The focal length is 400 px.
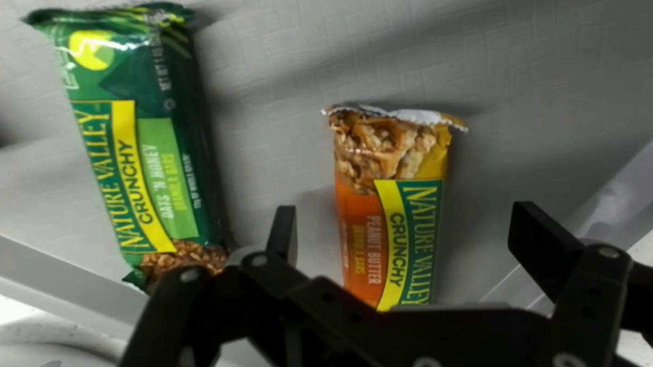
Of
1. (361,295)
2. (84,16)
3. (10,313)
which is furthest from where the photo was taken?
(10,313)

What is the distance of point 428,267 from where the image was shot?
0.542 feet

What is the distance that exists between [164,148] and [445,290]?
0.151m

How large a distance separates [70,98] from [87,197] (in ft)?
0.200

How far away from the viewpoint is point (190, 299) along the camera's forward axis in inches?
3.83

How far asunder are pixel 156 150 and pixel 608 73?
17.3cm

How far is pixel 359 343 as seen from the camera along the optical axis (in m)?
0.076

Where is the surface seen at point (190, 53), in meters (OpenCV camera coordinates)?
(-0.050, -0.048, 0.145)

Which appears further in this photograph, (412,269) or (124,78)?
(412,269)

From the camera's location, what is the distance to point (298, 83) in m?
0.154

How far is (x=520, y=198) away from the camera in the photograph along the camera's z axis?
178 millimetres

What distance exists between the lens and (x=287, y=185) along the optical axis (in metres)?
0.177

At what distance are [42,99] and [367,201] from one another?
0.448 ft

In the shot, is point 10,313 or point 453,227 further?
point 10,313

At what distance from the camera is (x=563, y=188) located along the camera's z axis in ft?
0.573

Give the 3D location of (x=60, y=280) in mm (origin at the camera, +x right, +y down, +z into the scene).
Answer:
(-132, 48, 199)

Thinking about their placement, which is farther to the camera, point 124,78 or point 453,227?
point 453,227

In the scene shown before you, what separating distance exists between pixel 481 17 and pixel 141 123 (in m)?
0.127

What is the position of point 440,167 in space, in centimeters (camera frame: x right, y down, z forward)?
(4.1, -0.6, 14.3)

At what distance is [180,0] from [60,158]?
9.0 cm

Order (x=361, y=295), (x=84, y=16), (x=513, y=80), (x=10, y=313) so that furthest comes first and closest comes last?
1. (x=10, y=313)
2. (x=361, y=295)
3. (x=513, y=80)
4. (x=84, y=16)

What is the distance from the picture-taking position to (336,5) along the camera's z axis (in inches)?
5.53

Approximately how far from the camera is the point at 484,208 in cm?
18.1
